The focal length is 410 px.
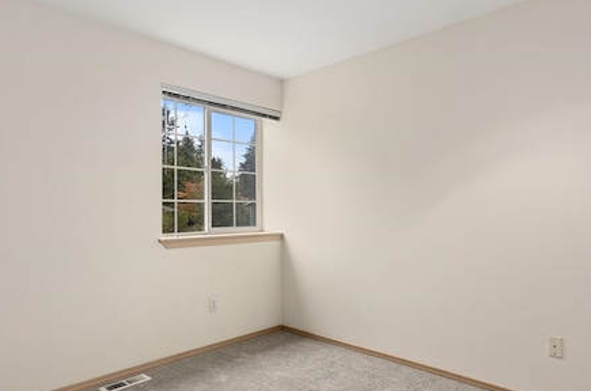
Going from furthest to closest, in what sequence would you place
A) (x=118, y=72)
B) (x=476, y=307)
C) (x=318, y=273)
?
(x=318, y=273)
(x=118, y=72)
(x=476, y=307)

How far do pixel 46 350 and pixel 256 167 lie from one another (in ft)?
7.28

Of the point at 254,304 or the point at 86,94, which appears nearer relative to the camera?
the point at 86,94

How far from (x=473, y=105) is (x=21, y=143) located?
2749 mm

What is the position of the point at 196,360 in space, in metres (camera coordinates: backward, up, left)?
(-3.16, -1.25, 0.73)

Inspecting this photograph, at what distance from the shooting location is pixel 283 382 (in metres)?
2.70

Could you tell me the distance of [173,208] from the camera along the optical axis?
340 centimetres

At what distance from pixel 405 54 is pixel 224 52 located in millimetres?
1402

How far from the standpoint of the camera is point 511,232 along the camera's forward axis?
2399 millimetres

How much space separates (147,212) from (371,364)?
77.8 inches

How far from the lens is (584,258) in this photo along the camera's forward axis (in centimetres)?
210

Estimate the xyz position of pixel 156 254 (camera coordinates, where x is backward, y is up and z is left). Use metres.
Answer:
(-3.14, -0.44, 1.00)

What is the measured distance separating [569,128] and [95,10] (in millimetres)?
2913

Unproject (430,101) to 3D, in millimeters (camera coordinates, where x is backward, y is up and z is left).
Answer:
(-2845, 657, -946)

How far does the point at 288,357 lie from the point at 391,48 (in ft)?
8.12

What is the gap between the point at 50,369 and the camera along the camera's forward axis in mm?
2640

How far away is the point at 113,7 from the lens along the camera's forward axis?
2710 mm

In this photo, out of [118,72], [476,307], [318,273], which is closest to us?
[476,307]

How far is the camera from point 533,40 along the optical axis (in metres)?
2.34

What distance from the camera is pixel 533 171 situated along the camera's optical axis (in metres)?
2.31

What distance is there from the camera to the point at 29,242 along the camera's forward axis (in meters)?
2.60

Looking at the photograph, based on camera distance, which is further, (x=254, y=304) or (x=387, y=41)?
(x=254, y=304)

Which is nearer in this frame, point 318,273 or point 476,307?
point 476,307
